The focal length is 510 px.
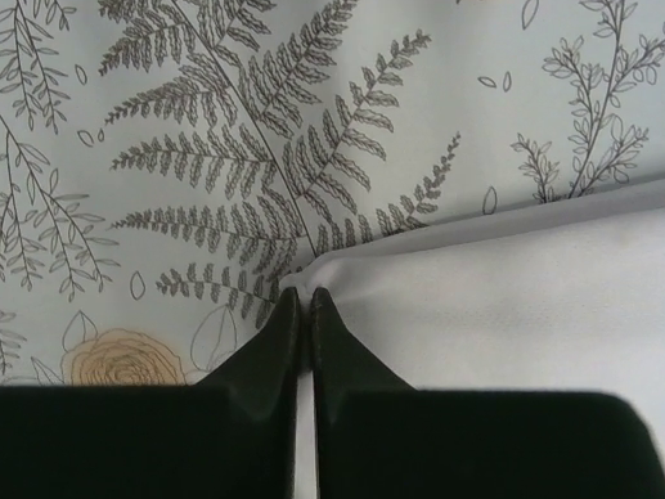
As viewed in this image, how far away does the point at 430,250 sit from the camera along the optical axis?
146mm

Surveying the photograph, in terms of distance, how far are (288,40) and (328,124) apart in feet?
0.079

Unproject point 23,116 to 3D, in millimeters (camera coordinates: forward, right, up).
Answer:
(132, -84, 36)

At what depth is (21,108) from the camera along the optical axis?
0.132 meters

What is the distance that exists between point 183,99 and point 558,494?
128 millimetres

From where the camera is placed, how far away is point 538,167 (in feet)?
0.480

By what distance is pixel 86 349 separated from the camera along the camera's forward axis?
0.160 metres

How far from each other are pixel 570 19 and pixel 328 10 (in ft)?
0.208

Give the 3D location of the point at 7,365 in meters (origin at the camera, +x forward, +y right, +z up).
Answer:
(0.161, -0.107, -0.038)

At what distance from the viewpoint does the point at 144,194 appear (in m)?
0.143

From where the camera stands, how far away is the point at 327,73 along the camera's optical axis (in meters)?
0.133

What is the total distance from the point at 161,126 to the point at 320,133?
44mm

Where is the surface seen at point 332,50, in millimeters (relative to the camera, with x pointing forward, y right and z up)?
(131, 0, 52)

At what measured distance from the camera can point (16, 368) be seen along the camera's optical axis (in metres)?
0.161

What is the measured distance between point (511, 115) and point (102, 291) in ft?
0.430

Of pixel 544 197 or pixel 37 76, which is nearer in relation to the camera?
pixel 37 76

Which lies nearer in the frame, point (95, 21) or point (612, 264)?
point (95, 21)

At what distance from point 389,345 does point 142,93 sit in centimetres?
10.1

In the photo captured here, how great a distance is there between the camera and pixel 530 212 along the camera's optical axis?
149 millimetres

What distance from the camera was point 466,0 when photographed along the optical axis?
0.129 m

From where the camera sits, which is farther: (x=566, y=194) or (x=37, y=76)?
(x=566, y=194)
